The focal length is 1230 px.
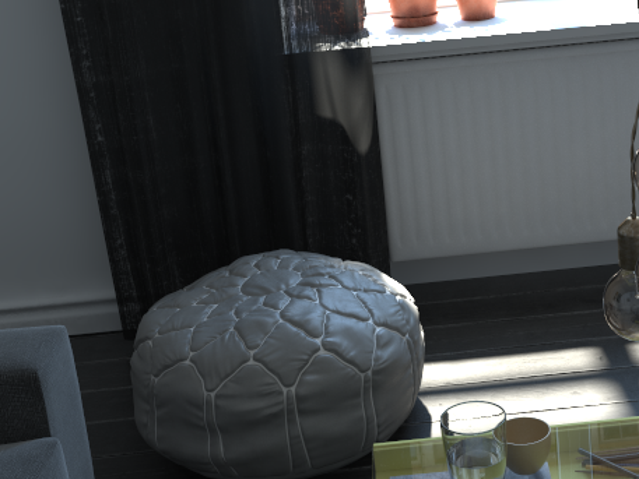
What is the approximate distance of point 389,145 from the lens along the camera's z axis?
3.49 meters

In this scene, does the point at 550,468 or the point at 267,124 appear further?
the point at 550,468

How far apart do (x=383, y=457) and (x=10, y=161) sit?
867 centimetres

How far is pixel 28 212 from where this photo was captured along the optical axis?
3.58 meters

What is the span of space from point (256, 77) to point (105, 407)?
3.03 feet

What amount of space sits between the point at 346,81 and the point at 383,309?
28.8 inches

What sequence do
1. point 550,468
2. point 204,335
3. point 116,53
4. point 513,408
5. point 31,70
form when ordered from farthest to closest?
point 550,468
point 31,70
point 116,53
point 513,408
point 204,335

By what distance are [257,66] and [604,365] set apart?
3.88 feet

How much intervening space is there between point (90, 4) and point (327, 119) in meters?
0.69

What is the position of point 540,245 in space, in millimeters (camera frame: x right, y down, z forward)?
(644, 18, 3577)

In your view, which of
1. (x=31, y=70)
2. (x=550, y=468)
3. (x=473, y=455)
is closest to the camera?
(x=473, y=455)

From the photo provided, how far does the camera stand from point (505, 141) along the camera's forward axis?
347cm

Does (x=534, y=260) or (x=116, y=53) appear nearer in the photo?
(x=116, y=53)

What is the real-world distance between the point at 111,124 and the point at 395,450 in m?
8.77

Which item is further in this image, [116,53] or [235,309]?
[116,53]

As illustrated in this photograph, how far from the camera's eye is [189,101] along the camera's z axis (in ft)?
10.8

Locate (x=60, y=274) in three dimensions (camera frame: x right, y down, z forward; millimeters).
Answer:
(-733, 93, 3645)

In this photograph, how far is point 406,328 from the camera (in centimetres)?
281

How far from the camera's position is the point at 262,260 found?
301 cm

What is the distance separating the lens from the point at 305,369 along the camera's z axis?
265cm

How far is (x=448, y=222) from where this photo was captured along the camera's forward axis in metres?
3.57

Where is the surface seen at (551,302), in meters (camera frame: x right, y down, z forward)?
(0.66, 0.18, 3.48)

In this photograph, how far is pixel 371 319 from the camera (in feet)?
9.08
